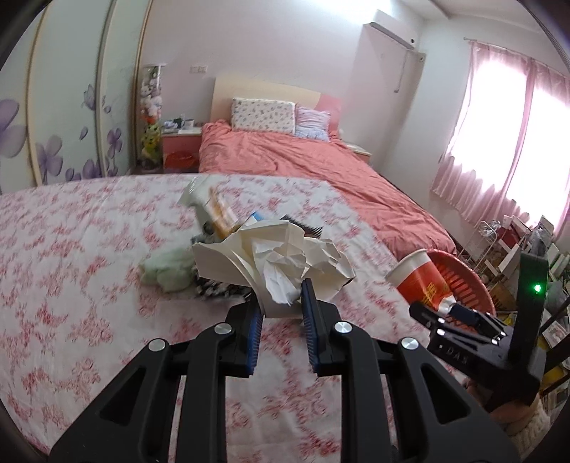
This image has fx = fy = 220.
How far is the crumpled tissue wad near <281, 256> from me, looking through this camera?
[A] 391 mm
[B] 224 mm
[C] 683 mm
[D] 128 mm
D
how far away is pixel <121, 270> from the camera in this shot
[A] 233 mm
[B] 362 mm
A
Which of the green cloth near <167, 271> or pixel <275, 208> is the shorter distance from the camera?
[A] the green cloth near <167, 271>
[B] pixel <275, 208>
A
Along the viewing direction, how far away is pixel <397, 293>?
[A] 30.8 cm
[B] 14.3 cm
A
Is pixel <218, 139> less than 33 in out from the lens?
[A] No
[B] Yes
A
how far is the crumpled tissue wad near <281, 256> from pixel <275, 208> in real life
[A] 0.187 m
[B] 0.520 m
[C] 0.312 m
C
